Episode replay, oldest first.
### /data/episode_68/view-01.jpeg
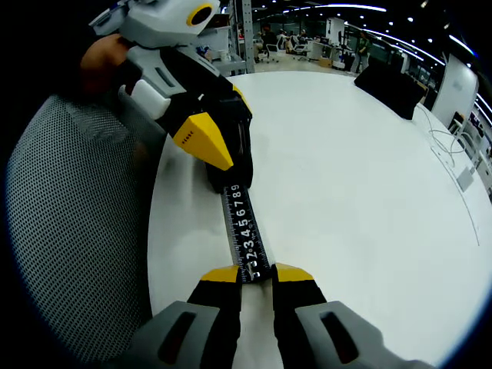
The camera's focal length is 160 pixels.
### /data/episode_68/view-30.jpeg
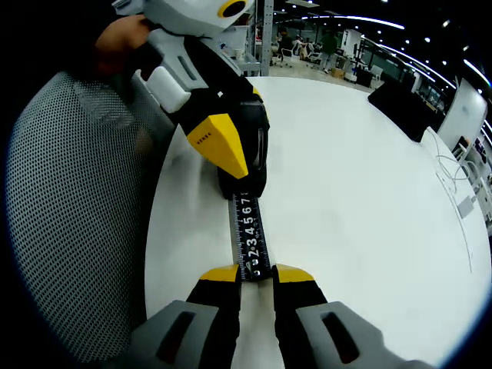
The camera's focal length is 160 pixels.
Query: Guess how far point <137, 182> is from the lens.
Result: 158 millimetres
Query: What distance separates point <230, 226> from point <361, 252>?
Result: 133 millimetres
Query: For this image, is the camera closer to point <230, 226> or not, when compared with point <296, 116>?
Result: Yes
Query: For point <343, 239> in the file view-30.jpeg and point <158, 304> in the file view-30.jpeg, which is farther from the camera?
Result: Point <343, 239> in the file view-30.jpeg
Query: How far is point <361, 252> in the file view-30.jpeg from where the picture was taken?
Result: 128 millimetres
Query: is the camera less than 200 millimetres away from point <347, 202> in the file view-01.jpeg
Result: Yes
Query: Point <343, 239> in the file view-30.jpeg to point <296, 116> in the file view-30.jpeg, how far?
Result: 219 millimetres
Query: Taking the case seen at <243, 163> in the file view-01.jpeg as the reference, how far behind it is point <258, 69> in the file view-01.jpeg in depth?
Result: 2538 millimetres
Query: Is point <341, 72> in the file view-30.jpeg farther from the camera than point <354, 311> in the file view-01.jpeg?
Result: Yes
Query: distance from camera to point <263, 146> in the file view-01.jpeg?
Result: 210 millimetres
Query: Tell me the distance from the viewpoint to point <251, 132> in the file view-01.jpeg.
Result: 229 millimetres
